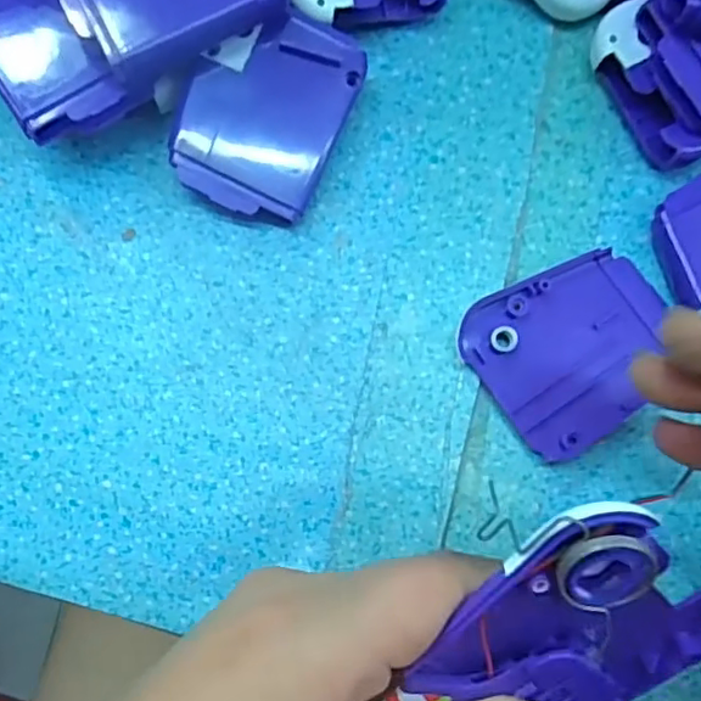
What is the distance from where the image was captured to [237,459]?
0.213 metres

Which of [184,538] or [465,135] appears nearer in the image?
[184,538]

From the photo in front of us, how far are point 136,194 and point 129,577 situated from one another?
12.4 centimetres

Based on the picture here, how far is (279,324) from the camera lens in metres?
0.221

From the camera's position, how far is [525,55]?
9.31 inches

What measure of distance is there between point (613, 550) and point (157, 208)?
0.559 ft

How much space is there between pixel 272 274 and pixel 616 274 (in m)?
0.108

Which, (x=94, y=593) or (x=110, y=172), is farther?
(x=110, y=172)

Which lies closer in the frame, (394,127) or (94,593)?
(94,593)

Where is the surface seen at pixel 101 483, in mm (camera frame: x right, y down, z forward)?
(-79, 42, 211)

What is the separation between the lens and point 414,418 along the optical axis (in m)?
0.216

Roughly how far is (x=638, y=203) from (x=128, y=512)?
0.621 feet

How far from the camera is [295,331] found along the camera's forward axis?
220 millimetres

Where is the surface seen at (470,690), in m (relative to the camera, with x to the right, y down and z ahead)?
(0.026, 0.073, 0.143)

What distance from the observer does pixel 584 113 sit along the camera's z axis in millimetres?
234

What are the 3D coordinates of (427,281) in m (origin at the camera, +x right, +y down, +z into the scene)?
(0.024, -0.021, 0.224)

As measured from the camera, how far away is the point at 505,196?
0.228 metres

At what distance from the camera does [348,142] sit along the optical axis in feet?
0.758

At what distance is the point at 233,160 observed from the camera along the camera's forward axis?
0.700 feet

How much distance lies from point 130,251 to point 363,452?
10.0cm

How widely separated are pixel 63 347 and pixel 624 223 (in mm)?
184
